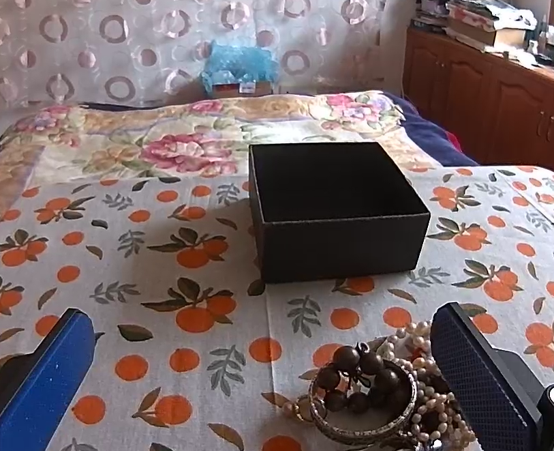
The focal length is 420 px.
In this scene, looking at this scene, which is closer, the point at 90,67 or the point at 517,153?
the point at 517,153

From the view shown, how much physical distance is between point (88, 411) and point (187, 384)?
64mm

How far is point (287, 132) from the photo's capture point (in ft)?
4.306

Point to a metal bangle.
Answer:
(362,419)

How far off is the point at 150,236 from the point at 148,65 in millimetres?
1862

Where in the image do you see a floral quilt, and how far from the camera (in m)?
[195,131], 1.304 m

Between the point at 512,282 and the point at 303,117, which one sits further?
the point at 303,117

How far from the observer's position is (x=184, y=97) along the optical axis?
208.0 centimetres

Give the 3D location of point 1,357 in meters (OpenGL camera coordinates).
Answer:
(-0.190, -0.096, -0.236)

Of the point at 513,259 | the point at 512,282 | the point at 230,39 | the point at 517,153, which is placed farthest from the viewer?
the point at 230,39

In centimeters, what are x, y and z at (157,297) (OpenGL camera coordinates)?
(-8.8, -5.4, -29.8)

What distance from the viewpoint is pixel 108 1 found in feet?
5.614

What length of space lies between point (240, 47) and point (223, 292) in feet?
6.435

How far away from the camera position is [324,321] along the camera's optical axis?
28.8 centimetres

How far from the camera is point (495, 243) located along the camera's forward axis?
1.187 feet

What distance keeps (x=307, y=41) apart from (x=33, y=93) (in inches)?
58.48

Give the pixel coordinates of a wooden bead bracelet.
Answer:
(355, 383)

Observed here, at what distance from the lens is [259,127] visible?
4.399ft

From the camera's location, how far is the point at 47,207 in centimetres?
38.7

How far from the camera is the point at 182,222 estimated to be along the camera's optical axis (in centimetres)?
37.7
